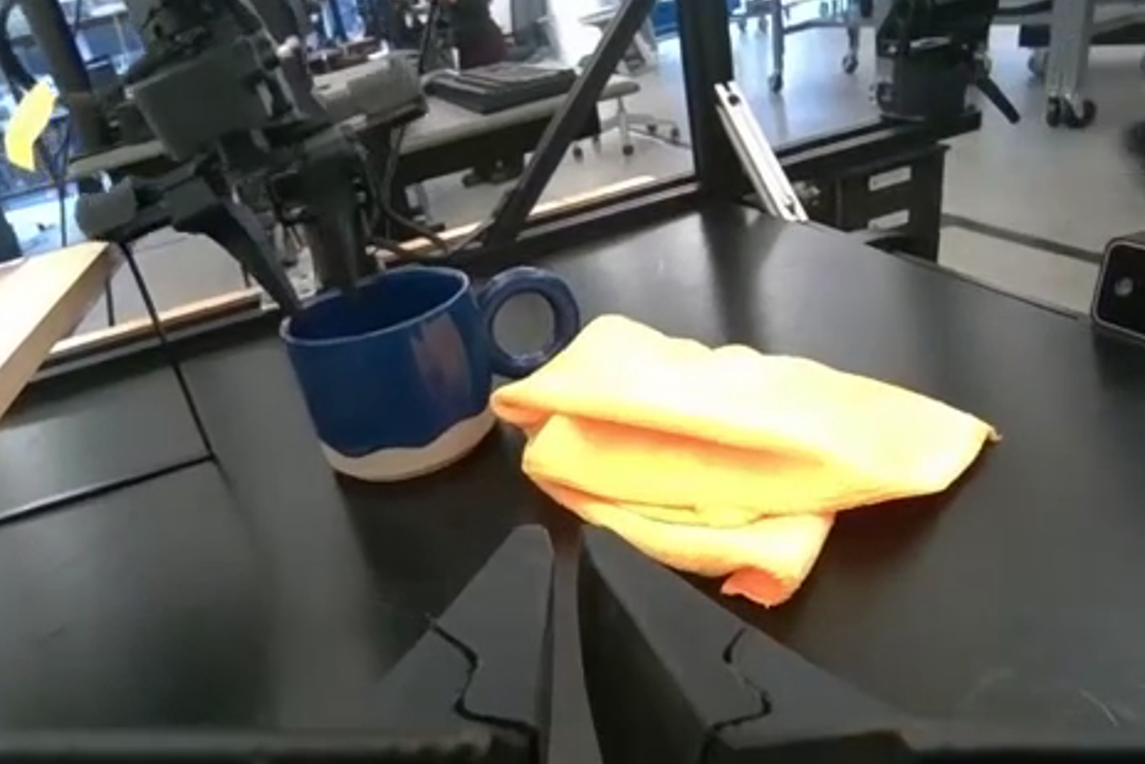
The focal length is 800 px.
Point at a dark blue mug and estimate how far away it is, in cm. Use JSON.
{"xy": [394, 349], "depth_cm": 38.9}
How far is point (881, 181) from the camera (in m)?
0.78
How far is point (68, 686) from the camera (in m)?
0.34
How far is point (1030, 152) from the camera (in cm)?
328.4
